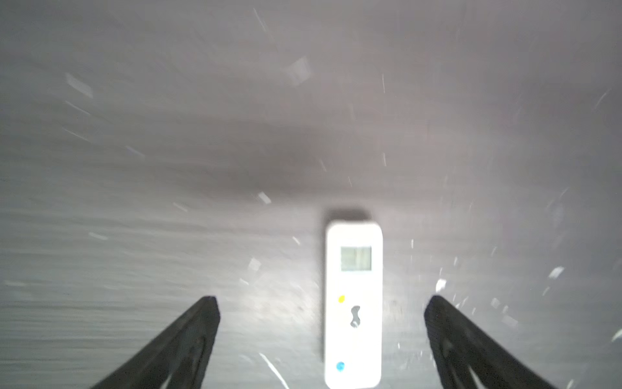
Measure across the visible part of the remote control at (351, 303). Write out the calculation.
Physical size ~ 5.2 cm
Edge pixels: (324, 303), (382, 304)
Size in the image = sqrt((382 - 324)**2 + (304 - 303)**2) = 58 px
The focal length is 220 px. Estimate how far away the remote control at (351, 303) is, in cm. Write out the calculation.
Distance from the camera = focal length * physical size / size in the image = 220 * 5.2 / 58 = 19.7 cm
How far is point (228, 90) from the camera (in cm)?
20.0
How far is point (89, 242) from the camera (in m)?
0.184
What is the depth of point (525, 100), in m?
0.237
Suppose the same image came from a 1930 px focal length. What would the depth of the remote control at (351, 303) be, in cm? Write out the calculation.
Distance from the camera = focal length * physical size / size in the image = 1930 * 5.2 / 58 = 173.0 cm
